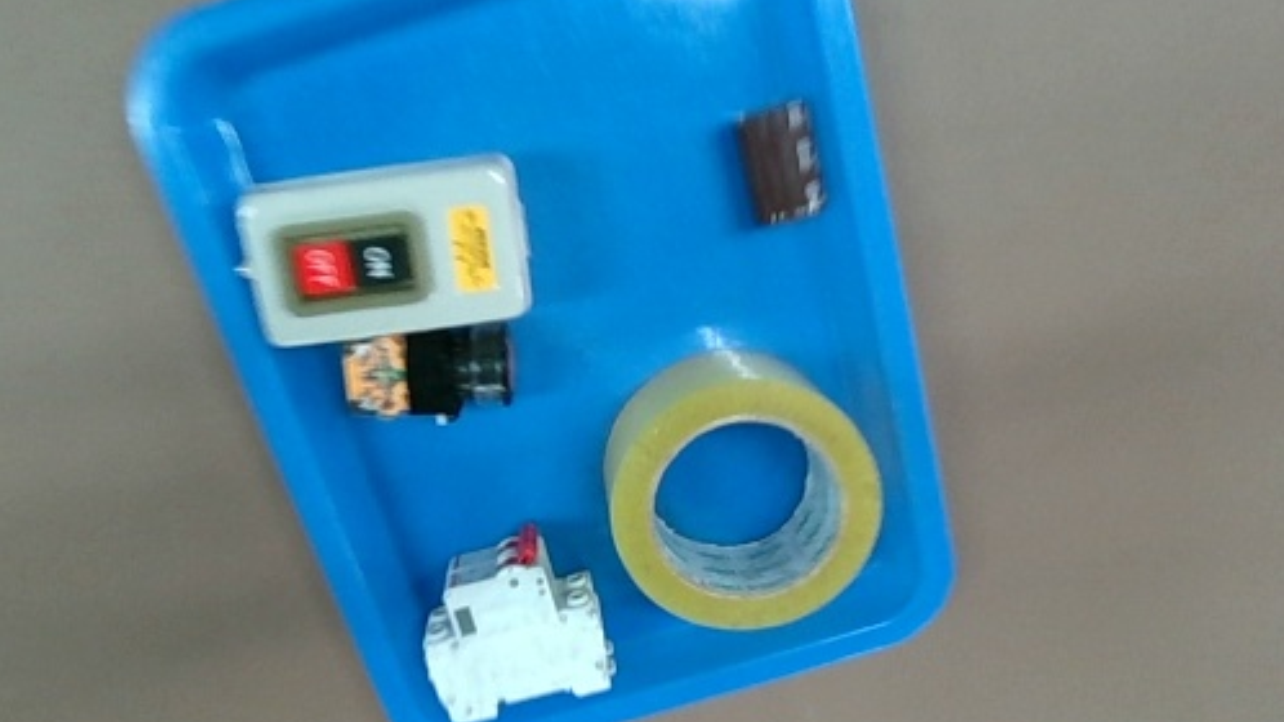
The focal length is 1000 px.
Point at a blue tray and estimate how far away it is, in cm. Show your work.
Position in the image: (591, 32)
Edges: (256, 407), (891, 217)
Size in the image = √((891 − 256)² + (407 − 217)²) = 663 px
True size ≈ 26.1 cm
Distance from the camera = focal length × true size ÷ size in the image = 1000 × 26.1 ÷ 663 = 39.4 cm
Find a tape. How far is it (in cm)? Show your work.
Position in the image: (769, 581)
Edges: (607, 489), (880, 489)
Size in the image = 880 − 607 = 273 px
True size ≈ 11.1 cm
Distance from the camera = focal length × true size ÷ size in the image = 1000 × 11.1 ÷ 273 = 40.7 cm
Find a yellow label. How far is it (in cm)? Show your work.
Position in the image: (465, 220)
Edges: (466, 208), (478, 290)
Size in the image = √((478 − 466)² + (290 − 208)²) = 83 px
True size ≈ 2.9 cm
Distance from the camera = focal length × true size ÷ size in the image = 1000 × 2.9 ÷ 83 = 34.9 cm
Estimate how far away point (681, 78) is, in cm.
39.3
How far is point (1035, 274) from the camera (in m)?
0.430
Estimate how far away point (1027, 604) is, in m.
0.488
